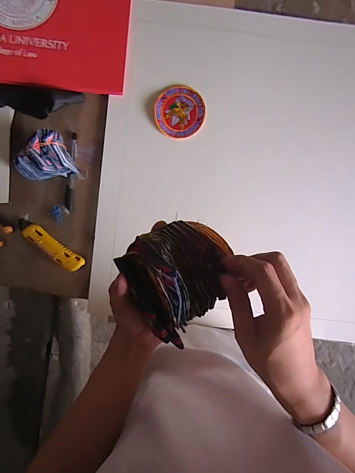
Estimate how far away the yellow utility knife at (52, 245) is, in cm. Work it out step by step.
Opposite edges: (18, 222), (81, 268)
Real size across the line of sight ≈ 14.6 cm
Apparent size = √((81 - 18)² + (268 - 222)²) = 78 px
Focal length ≈ 290 px
Depth = focal length × real size / apparent size = 290 × 14.6 / 78 = 54.3 cm
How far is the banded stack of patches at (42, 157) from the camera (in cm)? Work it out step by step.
Opposite edges: (14, 167), (78, 167)
Real size across the line of sight ≈ 11.0 cm
Apparent size = 78 - 14 = 64 px
Depth = focal length × real size / apparent size = 290 × 11.0 / 64 = 49.8 cm
